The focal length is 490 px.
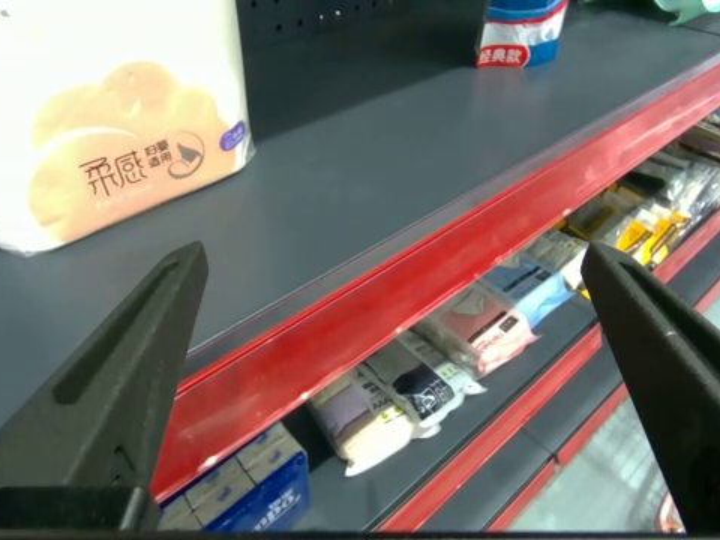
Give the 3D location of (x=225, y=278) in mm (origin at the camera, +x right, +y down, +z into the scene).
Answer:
(-66, 4, 242)

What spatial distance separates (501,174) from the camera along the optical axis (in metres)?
0.308

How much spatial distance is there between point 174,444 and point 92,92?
0.165 metres

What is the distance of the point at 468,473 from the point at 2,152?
0.617m

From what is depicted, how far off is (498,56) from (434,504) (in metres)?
0.518

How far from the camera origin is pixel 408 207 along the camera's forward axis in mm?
282

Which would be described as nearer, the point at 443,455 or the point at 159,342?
the point at 159,342

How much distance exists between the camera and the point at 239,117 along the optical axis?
0.948ft

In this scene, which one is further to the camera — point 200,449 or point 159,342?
point 200,449

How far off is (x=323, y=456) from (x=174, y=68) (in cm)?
50.4

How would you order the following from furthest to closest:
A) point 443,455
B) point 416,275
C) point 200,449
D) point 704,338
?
point 443,455 > point 416,275 > point 200,449 > point 704,338

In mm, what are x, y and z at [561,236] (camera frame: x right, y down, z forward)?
(349, -58, 841)

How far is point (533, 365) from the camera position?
71.6 cm

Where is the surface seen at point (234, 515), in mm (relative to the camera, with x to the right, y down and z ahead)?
(-114, 224, 441)

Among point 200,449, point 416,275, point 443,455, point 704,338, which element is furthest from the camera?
point 443,455

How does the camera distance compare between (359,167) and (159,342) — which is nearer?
(159,342)

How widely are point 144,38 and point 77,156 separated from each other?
2.62 inches

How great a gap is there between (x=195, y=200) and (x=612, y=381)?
3.766 ft

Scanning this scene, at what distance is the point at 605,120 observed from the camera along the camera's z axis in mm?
363

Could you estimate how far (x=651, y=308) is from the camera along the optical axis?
0.100m

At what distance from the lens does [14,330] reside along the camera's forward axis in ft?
0.725

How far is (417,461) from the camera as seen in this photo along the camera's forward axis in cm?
61.4

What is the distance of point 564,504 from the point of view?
1.076 metres
